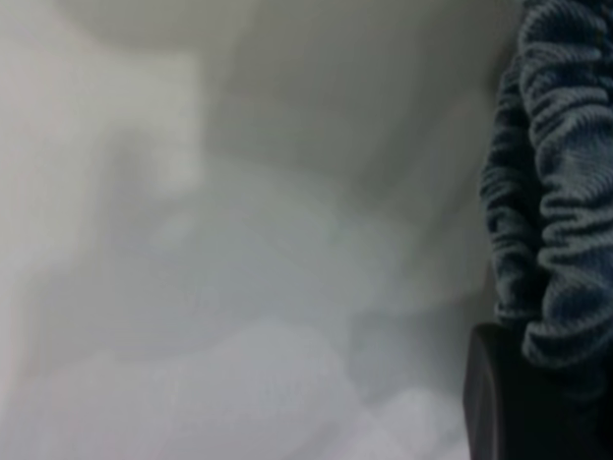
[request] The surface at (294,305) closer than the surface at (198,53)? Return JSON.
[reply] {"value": false}
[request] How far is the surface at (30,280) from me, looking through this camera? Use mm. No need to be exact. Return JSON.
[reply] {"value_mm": 145}
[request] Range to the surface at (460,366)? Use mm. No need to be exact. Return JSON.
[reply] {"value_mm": 171}
